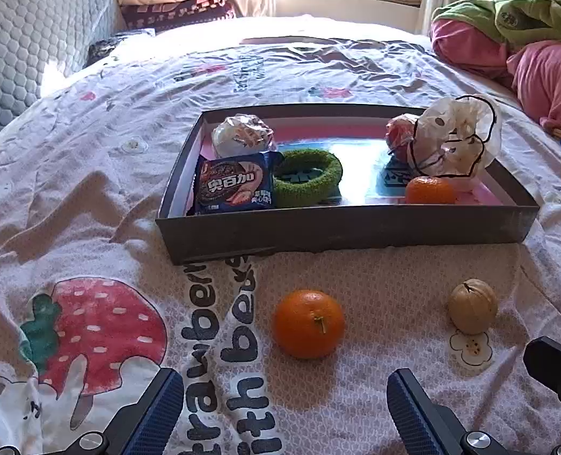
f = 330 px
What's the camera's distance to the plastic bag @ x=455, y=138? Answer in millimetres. 275 millimetres
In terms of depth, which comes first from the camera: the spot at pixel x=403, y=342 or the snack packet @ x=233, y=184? The spot at pixel x=403, y=342
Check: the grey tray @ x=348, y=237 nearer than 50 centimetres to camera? Yes
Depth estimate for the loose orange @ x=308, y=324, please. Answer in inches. 6.4 inches
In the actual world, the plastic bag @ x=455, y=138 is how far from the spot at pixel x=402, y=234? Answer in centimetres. 12.9 centimetres
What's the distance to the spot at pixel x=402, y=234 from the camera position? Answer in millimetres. 227 millimetres
